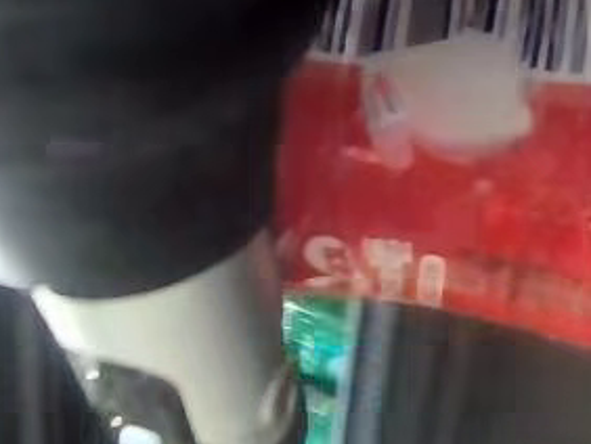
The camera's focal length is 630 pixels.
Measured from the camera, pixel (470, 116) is 8.8 cm away.
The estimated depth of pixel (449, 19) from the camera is 8.9 cm.
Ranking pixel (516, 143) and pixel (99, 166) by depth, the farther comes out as pixel (516, 143).
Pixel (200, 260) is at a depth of 7.2 cm.
